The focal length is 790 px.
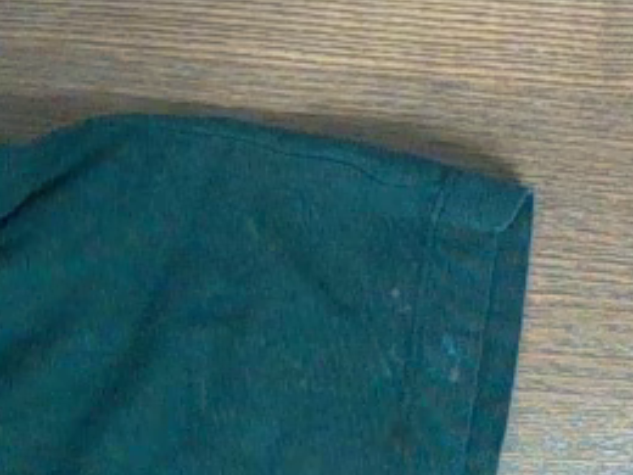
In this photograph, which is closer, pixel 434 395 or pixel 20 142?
pixel 434 395

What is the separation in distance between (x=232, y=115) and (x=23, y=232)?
0.07 m

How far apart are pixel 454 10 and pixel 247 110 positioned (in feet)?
0.26

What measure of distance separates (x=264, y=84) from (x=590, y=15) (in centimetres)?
11.4

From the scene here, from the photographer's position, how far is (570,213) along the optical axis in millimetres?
255

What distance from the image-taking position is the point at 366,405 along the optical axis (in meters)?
0.25

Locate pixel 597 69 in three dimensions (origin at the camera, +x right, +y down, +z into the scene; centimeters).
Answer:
(9.6, -5.8, 26.1)

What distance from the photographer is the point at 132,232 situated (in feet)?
0.86

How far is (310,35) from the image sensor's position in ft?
0.88

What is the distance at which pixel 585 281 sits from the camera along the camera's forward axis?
0.25 metres

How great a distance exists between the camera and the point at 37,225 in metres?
0.26

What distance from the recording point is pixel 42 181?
0.27m

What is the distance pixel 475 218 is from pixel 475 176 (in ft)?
0.04

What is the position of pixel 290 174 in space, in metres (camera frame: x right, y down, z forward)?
(-0.007, -0.020, 0.259)

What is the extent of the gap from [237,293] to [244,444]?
47mm

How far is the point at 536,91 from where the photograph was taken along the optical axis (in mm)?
261

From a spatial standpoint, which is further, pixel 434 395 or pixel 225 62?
pixel 225 62

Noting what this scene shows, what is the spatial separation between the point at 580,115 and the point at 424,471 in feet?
0.42

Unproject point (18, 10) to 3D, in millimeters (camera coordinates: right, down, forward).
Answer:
(-97, -74, 278)

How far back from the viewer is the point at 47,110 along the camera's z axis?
0.27m
